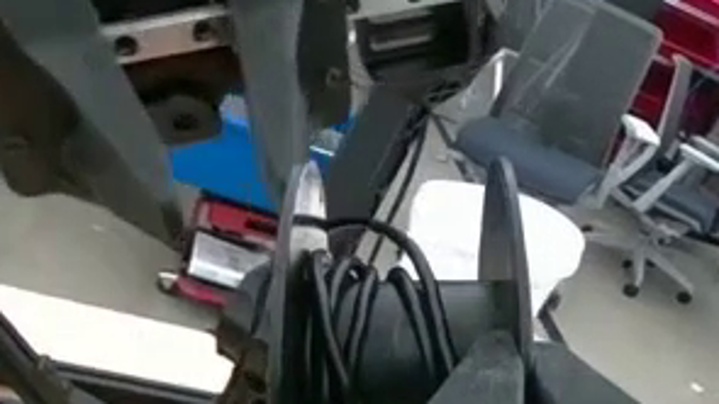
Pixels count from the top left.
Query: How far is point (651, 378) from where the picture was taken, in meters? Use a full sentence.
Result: Looking through the camera, point (651, 378) is about 2.827 meters away.
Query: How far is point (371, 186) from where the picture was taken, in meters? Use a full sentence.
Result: Looking through the camera, point (371, 186) is about 0.548 meters away.
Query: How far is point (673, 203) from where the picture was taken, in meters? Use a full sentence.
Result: Looking through the camera, point (673, 203) is about 3.487 meters away.
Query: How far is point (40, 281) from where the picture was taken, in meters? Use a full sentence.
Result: Looking through the camera, point (40, 281) is about 2.102 meters away.
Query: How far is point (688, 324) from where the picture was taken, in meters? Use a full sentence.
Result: Looking through the camera, point (688, 324) is about 3.413 meters away.
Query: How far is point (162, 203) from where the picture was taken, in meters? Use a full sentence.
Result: Looking through the camera, point (162, 203) is about 0.165 meters away.
